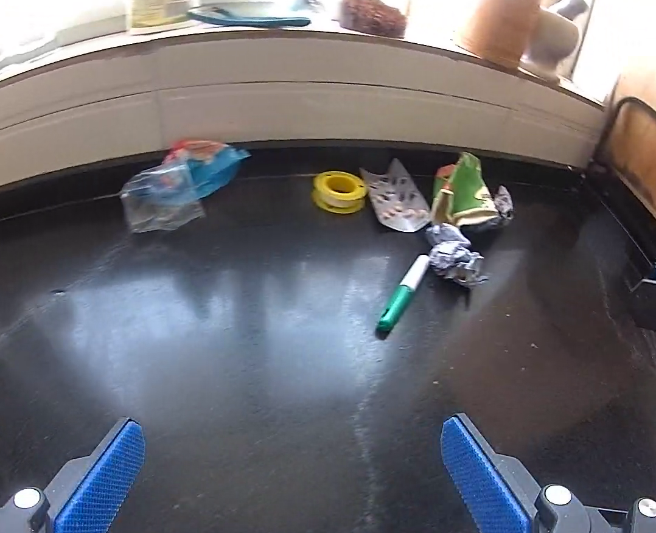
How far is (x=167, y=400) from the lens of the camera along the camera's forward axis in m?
0.228

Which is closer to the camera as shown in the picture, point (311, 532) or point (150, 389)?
point (311, 532)

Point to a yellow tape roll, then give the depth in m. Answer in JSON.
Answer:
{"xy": [337, 190], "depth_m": 0.419}

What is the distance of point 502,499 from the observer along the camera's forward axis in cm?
6.7

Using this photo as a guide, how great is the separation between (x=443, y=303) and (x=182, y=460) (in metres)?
0.252

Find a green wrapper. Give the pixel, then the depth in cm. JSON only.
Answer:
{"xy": [464, 196], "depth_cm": 38.9}

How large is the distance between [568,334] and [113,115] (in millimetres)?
529

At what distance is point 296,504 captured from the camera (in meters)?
0.194

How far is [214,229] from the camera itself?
35.4 centimetres

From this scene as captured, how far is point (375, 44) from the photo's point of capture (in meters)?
0.355

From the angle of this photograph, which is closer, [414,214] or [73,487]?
[73,487]

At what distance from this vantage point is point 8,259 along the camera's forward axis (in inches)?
11.55

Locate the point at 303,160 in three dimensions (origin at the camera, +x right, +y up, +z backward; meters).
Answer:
(-0.027, 0.125, -0.426)

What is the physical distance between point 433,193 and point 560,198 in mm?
274

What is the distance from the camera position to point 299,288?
12.47 inches

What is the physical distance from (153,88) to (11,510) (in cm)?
38.5

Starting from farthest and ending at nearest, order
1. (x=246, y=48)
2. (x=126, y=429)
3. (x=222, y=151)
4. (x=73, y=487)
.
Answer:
(x=222, y=151) → (x=246, y=48) → (x=126, y=429) → (x=73, y=487)

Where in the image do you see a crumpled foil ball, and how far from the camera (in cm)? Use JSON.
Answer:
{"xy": [454, 261], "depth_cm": 33.3}

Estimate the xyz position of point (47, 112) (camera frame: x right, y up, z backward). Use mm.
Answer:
(-290, 179, -291)

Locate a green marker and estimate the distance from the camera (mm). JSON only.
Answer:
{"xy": [403, 300], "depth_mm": 307}

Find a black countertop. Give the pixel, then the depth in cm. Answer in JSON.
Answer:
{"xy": [226, 358], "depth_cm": 26.0}

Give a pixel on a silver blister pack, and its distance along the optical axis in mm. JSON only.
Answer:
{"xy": [396, 199], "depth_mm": 431}

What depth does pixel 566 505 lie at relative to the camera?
57 mm
